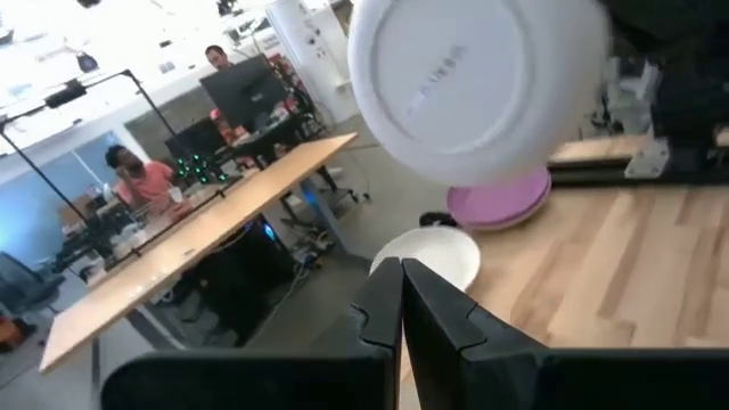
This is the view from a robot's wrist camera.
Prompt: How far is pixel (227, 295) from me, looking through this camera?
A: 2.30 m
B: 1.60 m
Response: A

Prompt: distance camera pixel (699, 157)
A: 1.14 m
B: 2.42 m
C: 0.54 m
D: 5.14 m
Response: C

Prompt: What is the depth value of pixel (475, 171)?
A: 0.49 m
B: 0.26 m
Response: B

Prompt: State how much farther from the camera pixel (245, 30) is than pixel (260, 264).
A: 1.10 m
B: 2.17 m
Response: B

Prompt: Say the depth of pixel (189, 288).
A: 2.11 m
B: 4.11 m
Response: A

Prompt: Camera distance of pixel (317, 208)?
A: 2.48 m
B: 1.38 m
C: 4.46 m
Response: A

